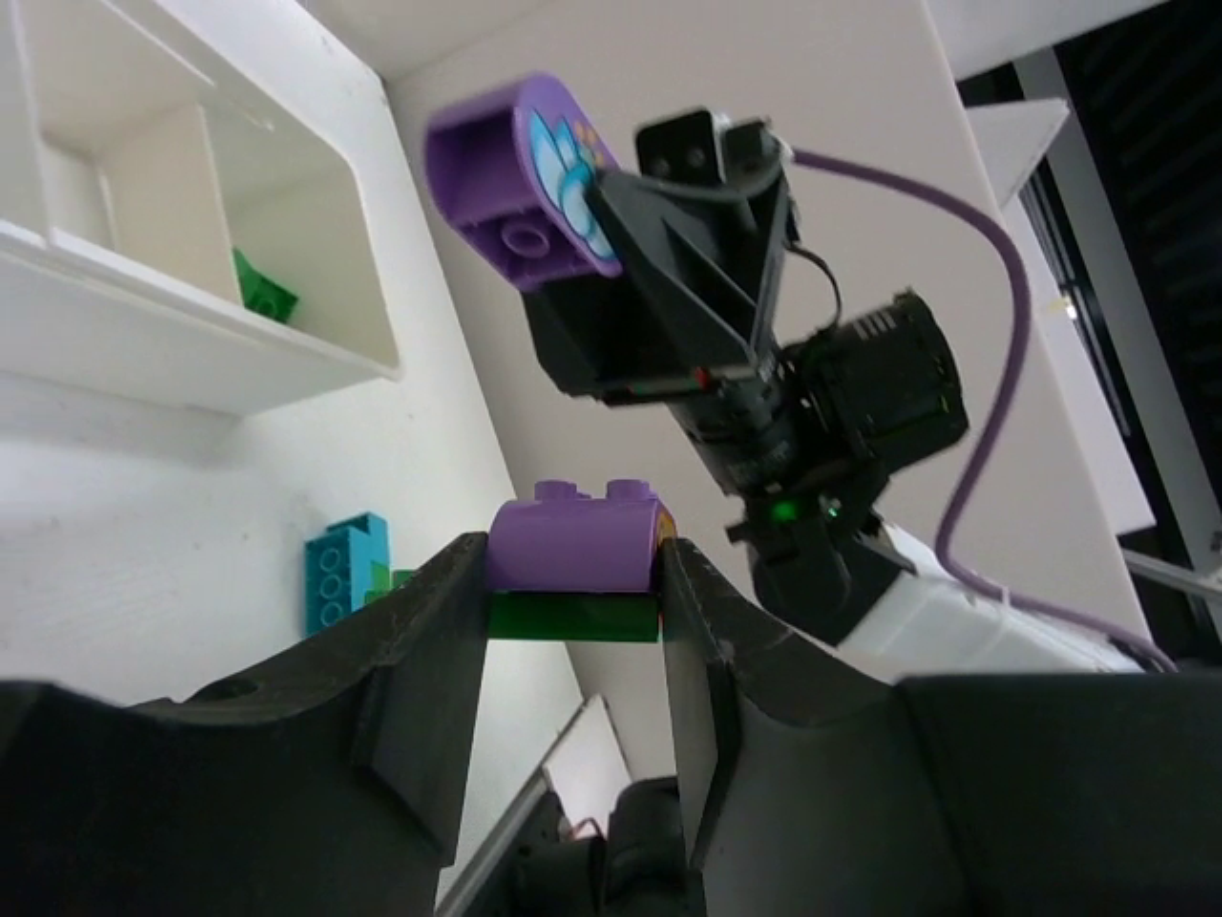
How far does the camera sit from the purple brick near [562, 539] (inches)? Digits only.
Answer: 5.7
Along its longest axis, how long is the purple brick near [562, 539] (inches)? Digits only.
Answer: 1.3
